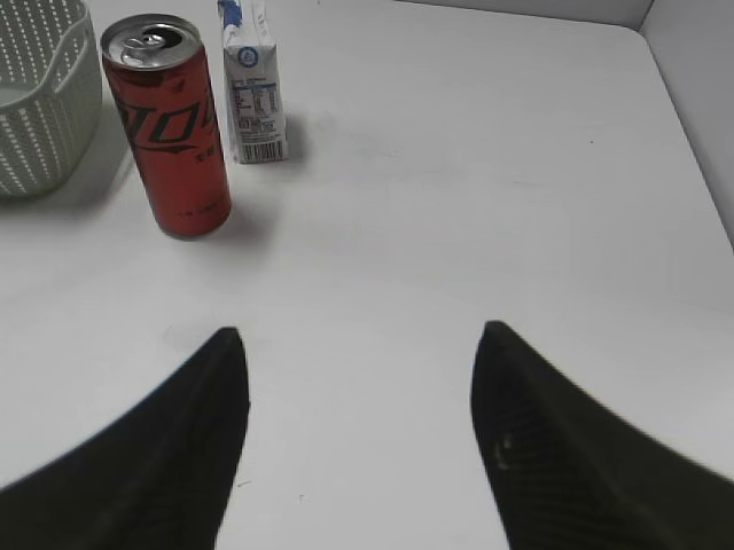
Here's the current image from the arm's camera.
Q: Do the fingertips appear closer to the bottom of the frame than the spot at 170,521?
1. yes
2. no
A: 2
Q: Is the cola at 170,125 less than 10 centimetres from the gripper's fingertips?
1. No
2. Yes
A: 1
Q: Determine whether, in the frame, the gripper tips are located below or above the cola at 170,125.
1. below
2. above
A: 1
